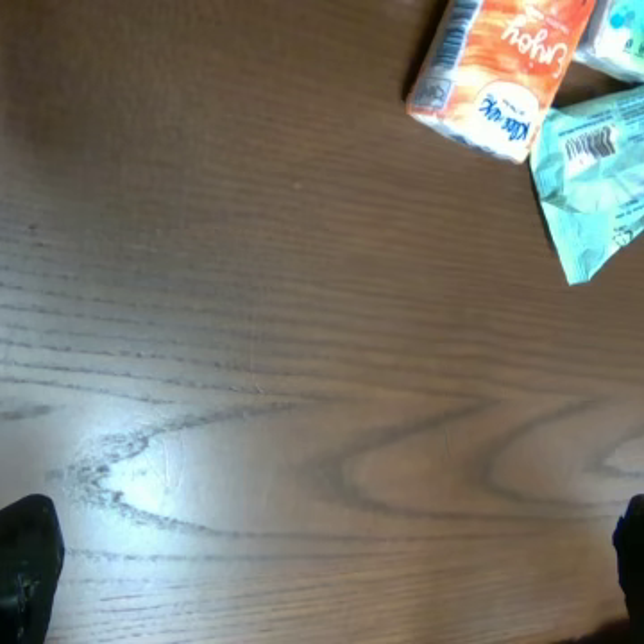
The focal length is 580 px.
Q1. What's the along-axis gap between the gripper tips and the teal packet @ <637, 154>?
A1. 0.201 metres

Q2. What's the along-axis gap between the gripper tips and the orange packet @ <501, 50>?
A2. 0.171 metres

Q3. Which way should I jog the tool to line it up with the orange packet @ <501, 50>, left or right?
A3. Right

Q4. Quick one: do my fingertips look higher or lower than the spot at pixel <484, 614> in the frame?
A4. Higher

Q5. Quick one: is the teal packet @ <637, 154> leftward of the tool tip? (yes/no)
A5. No

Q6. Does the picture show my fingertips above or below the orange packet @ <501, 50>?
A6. Below

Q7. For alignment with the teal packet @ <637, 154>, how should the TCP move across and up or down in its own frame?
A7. 0.139 metres right, 0.025 metres up

